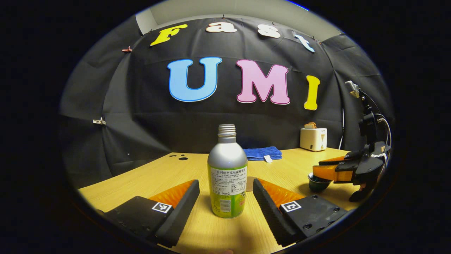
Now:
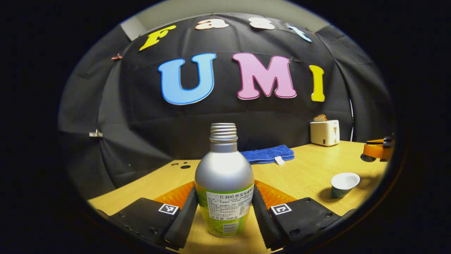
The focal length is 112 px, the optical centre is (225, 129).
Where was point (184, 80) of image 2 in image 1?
[191, 79]
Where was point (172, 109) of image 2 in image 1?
[176, 105]
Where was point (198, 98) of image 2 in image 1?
[202, 97]
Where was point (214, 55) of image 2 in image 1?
[220, 59]
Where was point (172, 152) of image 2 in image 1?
[171, 145]
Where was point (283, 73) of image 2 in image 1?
[280, 82]
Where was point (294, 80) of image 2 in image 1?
[289, 89]
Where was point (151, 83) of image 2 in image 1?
[159, 78]
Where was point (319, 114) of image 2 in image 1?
[309, 122]
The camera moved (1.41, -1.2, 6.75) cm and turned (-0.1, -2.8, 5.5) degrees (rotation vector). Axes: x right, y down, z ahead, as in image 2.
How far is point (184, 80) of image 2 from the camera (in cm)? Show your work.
Match in image 1: (191, 79)
Lens distortion: too large to triangulate
Estimated depth ≈ 51.3 cm
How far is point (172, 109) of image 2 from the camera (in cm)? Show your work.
Match in image 1: (176, 105)
Lens distortion: too large to triangulate
Estimated depth ≈ 53.9 cm
